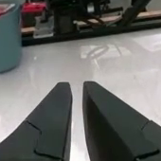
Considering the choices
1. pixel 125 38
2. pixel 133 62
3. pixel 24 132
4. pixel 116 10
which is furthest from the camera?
pixel 116 10

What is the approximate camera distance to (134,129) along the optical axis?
7.4cm

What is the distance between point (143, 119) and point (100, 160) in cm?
1.8

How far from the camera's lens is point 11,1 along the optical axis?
69.1 centimetres

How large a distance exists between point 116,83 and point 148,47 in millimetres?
169

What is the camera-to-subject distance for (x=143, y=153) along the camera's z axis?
0.064 metres

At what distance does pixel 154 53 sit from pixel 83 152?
12.22 inches

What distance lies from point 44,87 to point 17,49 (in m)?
0.132

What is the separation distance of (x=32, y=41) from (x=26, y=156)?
0.698 meters

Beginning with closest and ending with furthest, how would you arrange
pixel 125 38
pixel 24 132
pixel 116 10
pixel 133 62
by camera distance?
pixel 24 132, pixel 133 62, pixel 125 38, pixel 116 10

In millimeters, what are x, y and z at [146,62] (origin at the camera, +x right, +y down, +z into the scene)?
(120, -35, 582)

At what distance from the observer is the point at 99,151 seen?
0.293ft

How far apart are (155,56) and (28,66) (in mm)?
251

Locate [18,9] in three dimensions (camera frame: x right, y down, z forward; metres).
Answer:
(-0.128, -0.144, 0.610)

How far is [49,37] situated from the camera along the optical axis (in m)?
0.739

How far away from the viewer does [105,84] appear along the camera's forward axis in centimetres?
52.2

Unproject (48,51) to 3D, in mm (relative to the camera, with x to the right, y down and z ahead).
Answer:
(-73, -66, 694)

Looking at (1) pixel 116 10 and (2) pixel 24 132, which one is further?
(1) pixel 116 10

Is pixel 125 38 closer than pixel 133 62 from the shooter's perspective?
No

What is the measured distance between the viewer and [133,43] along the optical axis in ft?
2.241

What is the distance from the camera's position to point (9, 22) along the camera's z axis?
57.6 cm

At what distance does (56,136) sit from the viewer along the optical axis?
0.068 meters
